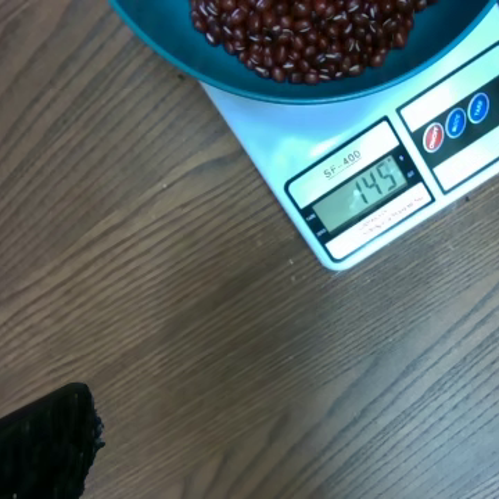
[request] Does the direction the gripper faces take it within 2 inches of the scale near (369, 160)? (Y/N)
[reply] Y
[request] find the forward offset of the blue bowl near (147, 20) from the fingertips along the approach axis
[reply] That'd be 12.3 centimetres.
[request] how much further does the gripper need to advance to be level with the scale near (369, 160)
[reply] 17.5 centimetres in the pointing direction.
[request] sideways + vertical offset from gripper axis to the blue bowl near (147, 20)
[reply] Move 6.5 centimetres to the left and 7.6 centimetres up.
